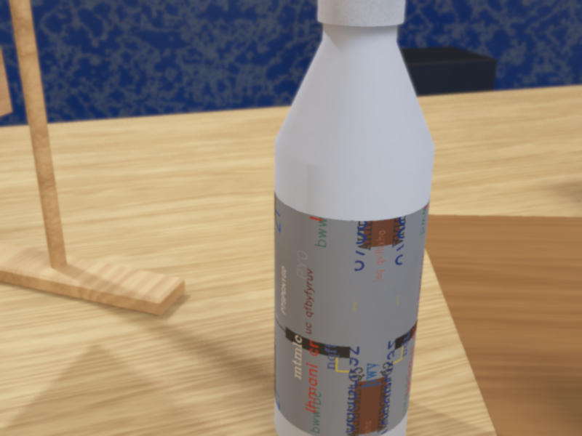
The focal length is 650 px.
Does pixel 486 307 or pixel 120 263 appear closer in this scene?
pixel 486 307

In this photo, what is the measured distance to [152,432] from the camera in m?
0.291

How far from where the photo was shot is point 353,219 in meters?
0.227

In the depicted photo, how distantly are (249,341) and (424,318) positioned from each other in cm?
10.3

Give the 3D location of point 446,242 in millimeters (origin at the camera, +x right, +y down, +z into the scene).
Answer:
(112, 18, 472)

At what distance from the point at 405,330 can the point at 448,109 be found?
62.5 centimetres

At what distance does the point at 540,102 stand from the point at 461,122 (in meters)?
0.170

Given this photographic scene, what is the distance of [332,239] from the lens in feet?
0.758

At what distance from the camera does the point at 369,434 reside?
10.49 inches

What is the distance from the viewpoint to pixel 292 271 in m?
0.246

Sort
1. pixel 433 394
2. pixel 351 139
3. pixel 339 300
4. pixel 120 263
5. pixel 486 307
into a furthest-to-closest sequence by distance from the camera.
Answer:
pixel 120 263, pixel 486 307, pixel 433 394, pixel 339 300, pixel 351 139

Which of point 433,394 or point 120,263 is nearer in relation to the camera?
point 433,394

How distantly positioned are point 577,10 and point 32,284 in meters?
3.559

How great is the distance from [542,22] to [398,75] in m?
3.519

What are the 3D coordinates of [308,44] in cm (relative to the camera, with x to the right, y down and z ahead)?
(9.0, -87.4, 329.5)

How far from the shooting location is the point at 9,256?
419 millimetres

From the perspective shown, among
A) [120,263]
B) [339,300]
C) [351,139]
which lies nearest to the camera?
[351,139]

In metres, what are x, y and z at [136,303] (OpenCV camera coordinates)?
(-0.089, 0.049, 0.378)

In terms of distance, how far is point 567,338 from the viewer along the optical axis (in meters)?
0.360

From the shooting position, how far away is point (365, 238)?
9.04 inches

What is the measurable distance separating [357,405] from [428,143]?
0.107 meters

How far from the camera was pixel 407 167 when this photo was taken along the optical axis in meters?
0.224

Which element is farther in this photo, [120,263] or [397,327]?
[120,263]
